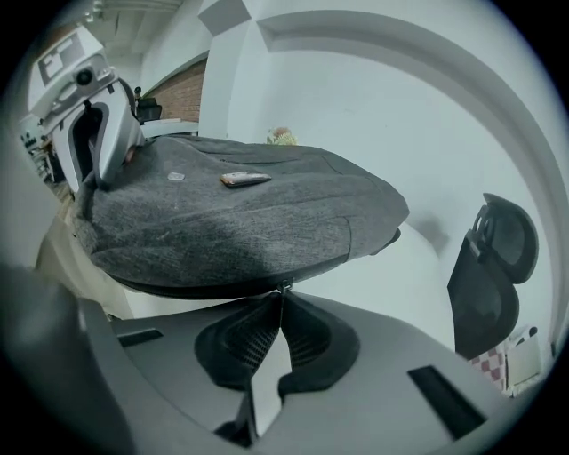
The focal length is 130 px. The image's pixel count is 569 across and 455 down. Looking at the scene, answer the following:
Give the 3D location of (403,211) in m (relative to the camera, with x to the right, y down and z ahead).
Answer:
(0.172, -0.020, 0.154)

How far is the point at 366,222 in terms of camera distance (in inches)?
4.97

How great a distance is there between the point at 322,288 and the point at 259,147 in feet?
0.99

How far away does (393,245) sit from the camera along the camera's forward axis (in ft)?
0.83

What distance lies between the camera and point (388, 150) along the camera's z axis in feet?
1.48

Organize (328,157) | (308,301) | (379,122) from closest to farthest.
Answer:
1. (308,301)
2. (328,157)
3. (379,122)

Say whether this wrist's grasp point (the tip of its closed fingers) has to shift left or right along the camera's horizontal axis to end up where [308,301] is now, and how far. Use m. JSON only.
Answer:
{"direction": "right", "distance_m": 0.024}

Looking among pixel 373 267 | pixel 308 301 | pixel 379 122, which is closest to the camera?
pixel 308 301

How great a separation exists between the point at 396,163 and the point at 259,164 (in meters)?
0.60

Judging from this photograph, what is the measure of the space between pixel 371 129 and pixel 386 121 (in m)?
0.08

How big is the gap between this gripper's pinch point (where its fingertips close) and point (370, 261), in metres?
0.17

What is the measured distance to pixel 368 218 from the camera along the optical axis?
12.8 cm

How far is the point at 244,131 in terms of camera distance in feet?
2.45

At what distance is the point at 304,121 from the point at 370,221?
0.70 metres

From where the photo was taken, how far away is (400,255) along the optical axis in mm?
233

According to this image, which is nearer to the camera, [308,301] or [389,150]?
[308,301]

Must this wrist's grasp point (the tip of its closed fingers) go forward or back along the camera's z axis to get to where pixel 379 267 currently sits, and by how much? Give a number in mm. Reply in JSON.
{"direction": "forward", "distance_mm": 84}

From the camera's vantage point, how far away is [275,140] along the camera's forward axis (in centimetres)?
42.1

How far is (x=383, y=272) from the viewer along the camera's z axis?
0.18 meters

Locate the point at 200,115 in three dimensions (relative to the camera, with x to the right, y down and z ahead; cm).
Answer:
(-61.0, -81.2, 73.1)

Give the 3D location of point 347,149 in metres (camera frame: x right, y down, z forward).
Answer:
(0.302, -0.360, 0.550)

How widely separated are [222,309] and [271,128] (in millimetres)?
551

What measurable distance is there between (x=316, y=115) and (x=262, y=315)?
0.78m

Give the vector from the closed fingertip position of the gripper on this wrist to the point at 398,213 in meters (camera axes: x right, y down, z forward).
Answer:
(0.167, -0.070, 0.046)

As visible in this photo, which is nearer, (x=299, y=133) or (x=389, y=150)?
(x=389, y=150)

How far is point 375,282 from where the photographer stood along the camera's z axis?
165 mm

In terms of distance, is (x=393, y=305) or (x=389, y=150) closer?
(x=393, y=305)
